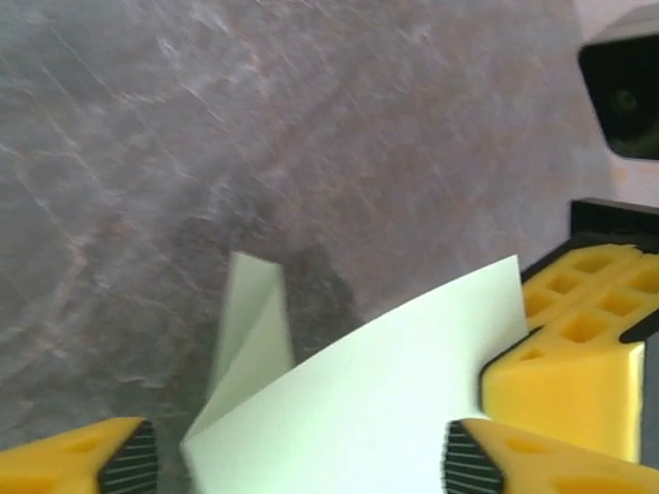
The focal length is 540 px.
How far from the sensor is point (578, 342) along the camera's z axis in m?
0.15

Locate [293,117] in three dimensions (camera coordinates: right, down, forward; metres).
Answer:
(-0.013, -0.046, 0.188)

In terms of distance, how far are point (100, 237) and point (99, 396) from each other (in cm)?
3.7

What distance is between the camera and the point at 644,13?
168 millimetres

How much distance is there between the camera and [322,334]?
0.19 m

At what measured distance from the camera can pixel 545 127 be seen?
411 millimetres

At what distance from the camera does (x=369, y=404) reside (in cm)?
12.7

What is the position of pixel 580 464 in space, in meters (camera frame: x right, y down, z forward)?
(0.034, 0.029, 0.074)

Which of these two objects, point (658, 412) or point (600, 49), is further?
point (600, 49)

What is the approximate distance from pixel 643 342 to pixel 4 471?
0.437 feet

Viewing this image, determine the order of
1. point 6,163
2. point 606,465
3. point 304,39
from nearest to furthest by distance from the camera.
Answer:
1. point 606,465
2. point 6,163
3. point 304,39

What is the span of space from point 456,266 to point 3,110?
211 mm

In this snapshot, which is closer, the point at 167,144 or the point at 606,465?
the point at 606,465

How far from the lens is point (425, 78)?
0.27 metres

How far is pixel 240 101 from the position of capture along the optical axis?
0.17 metres

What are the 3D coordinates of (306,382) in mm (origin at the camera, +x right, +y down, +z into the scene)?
(-5, 29, 114)

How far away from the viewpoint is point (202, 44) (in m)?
0.16

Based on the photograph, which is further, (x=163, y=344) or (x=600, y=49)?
(x=600, y=49)

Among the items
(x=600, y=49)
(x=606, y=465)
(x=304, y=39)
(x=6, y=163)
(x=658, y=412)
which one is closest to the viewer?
(x=606, y=465)

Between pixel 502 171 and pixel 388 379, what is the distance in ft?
0.77

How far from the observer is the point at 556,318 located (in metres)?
0.15

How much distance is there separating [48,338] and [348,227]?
0.12 m

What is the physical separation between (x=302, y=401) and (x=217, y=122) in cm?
8.9
